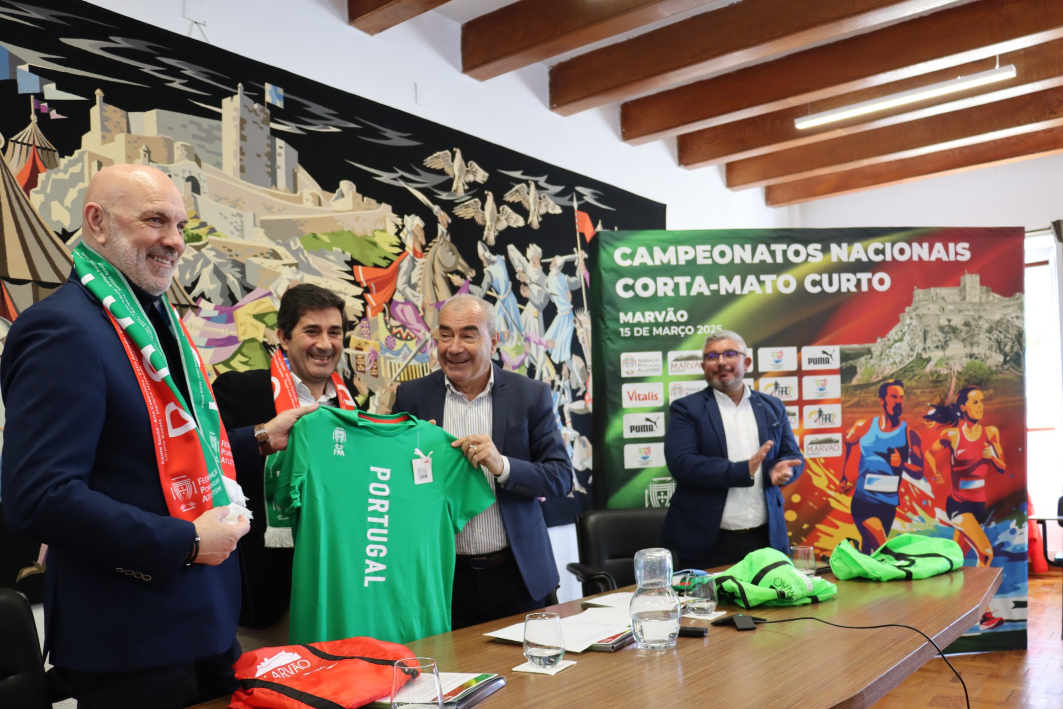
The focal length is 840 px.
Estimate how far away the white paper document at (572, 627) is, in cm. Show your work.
Edges: (486, 636), (623, 609)
Real size ≈ 34.0 cm
Size in pixels = sqrt((623 - 486)^2 + (636 - 609)^2) = 140 px
Depth = focal length * real size / size in pixels = 840 * 34.0 / 140 = 204.0 cm
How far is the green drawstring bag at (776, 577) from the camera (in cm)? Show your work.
Edges: (717, 592), (836, 585)
Real size ≈ 32.5 cm
Size in pixels = sqrt((836 - 717)^2 + (592 - 585)^2) = 119 px
Depth = focal length * real size / size in pixels = 840 * 32.5 / 119 = 229.4 cm
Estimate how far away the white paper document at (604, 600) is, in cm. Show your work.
Edges: (583, 601), (630, 601)
Real size ≈ 13.4 cm
Size in pixels = 630 - 583 = 47 px
Depth = focal length * real size / size in pixels = 840 * 13.4 / 47 = 239.5 cm
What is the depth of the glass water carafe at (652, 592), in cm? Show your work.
Edges: (651, 547), (658, 650)
Real size ≈ 22.7 cm
Size in pixels = sqrt((658 - 651)^2 + (650 - 547)^2) = 103 px
Depth = focal length * real size / size in pixels = 840 * 22.7 / 103 = 185.1 cm
